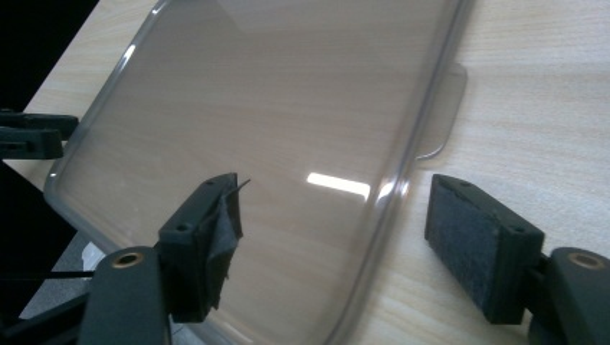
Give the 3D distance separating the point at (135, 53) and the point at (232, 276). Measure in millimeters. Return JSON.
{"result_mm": 274}
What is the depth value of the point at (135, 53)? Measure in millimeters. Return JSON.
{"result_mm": 315}
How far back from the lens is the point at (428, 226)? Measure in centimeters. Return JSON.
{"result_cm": 9.8}
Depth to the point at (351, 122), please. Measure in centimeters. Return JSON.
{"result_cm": 15.0}
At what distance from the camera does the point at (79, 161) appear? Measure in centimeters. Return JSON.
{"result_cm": 27.5}
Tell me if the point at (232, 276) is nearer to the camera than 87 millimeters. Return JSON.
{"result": false}
